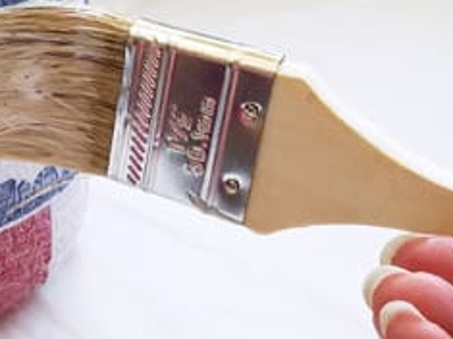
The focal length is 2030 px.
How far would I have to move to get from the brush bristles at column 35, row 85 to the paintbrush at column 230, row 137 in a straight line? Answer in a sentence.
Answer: The distance is about 47 millimeters.
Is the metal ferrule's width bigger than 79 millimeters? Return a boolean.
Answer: false
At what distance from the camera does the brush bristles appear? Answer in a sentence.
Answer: I'd say 447 millimeters.
